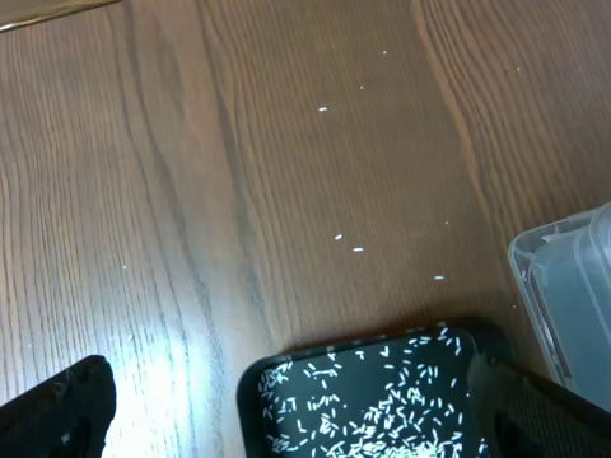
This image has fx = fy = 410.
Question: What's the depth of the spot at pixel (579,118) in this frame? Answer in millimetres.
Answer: 359 millimetres.

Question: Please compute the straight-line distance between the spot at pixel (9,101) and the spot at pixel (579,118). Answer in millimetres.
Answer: 512 millimetres.

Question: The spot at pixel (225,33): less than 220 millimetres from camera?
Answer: No.

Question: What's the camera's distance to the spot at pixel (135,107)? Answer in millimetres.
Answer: 369 millimetres.

